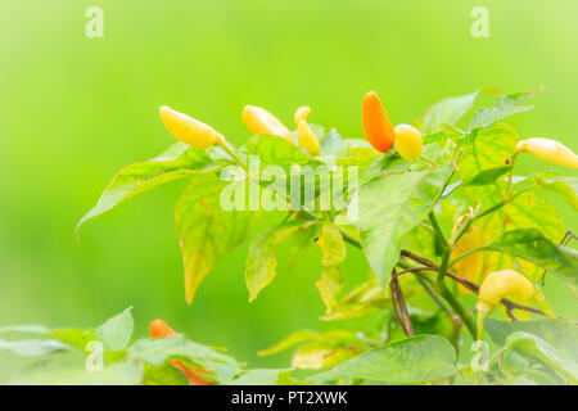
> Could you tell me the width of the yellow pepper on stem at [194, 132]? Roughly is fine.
1 cm.
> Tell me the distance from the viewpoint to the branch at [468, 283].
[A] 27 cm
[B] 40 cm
B
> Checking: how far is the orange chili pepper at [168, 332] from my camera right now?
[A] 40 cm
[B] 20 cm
A
